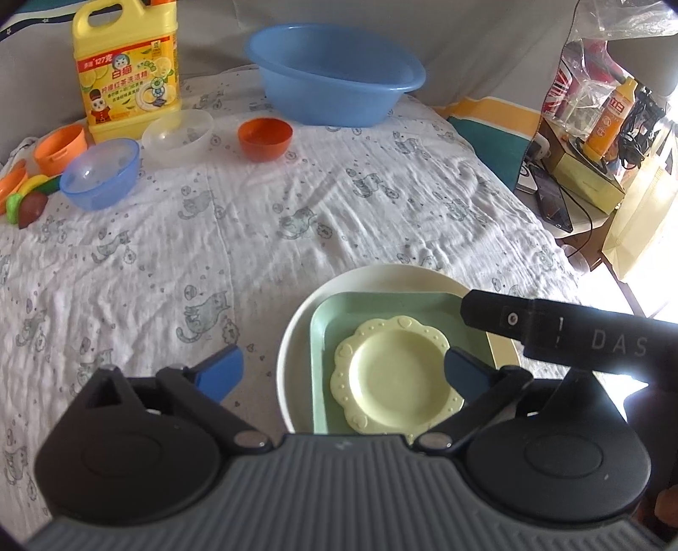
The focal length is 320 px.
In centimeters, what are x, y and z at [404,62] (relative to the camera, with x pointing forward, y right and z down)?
(42.6, 10.3, -34.3)

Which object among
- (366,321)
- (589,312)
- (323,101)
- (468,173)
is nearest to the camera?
(589,312)

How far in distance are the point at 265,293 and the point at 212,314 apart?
46 millimetres

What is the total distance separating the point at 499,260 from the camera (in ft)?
1.02

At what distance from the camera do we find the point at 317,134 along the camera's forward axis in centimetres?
39.4

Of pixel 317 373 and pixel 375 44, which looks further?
pixel 375 44

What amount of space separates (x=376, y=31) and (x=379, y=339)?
0.55m

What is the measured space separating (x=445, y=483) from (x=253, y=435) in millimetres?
42

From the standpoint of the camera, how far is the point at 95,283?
22.0 cm

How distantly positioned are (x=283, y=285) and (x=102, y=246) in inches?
7.48

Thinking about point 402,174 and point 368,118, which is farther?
point 368,118

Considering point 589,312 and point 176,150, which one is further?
point 176,150

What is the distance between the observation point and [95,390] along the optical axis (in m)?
0.07

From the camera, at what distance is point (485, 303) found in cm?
13.9

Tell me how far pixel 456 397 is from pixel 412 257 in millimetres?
137

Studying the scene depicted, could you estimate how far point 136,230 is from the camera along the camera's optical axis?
0.26 meters

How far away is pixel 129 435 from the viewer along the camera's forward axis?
52 millimetres

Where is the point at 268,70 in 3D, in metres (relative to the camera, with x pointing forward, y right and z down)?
(0.320, -0.089, -0.245)

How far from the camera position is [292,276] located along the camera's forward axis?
0.26 m

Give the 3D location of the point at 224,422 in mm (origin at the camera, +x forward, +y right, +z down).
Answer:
(66, -28, 36)

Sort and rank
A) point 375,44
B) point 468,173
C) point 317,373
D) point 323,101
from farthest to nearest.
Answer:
point 375,44 → point 468,173 → point 323,101 → point 317,373

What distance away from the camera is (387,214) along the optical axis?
1.062 feet

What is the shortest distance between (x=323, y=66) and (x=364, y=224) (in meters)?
0.38
